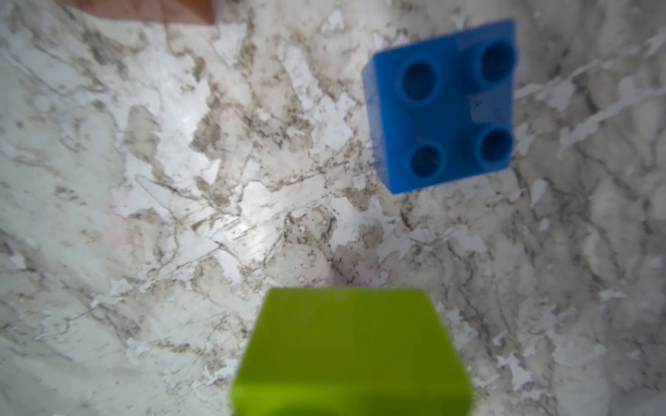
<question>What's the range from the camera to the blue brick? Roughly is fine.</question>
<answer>5 cm</answer>
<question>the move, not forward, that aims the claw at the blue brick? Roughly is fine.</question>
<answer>2 cm to the right and 9 cm up</answer>
